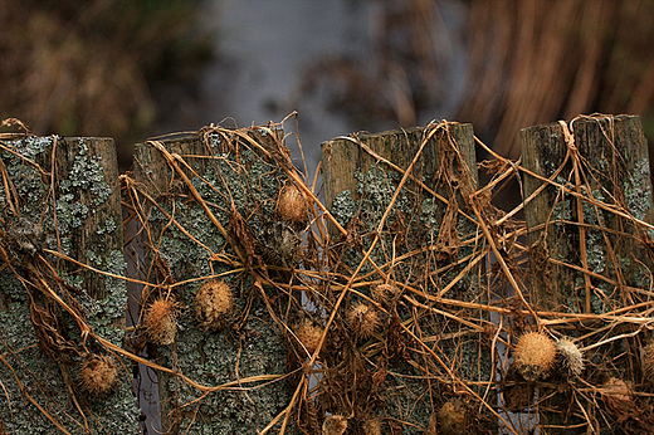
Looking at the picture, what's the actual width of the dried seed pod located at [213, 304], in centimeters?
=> 2.9 cm
